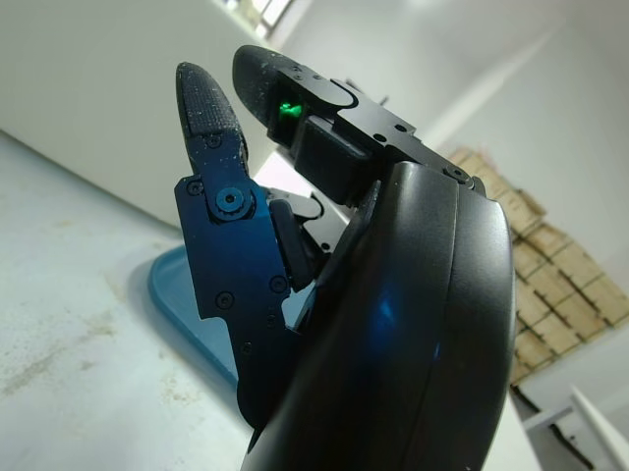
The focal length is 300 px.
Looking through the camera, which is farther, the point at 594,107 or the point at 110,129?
the point at 594,107

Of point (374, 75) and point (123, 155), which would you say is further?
point (374, 75)

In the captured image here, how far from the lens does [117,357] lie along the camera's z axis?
0.517 ft

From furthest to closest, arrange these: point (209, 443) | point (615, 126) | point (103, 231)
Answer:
point (615, 126) > point (103, 231) > point (209, 443)

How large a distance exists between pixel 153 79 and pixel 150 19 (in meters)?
0.037

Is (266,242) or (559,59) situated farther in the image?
(559,59)

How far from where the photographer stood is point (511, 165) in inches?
99.30

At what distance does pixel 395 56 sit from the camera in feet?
8.898

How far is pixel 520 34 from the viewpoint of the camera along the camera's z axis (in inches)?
95.75

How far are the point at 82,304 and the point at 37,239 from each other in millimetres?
51

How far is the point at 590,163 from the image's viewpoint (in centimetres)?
233.2

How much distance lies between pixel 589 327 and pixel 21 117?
3.241m

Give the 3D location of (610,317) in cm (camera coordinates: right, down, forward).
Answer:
(231.7, 65.9, 215.8)

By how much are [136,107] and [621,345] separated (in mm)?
3305

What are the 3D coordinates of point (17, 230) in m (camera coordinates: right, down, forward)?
(-0.169, 0.000, 0.170)

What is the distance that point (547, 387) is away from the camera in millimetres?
2342

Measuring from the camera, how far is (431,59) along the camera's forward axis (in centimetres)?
263.8

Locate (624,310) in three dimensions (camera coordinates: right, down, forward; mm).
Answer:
(2403, 602, 2128)

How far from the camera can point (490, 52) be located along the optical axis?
8.242 feet

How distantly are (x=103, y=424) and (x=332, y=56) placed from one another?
3302 mm

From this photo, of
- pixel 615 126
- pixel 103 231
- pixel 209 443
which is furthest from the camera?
pixel 615 126

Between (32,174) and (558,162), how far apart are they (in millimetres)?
3229

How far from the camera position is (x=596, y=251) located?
7.825 ft
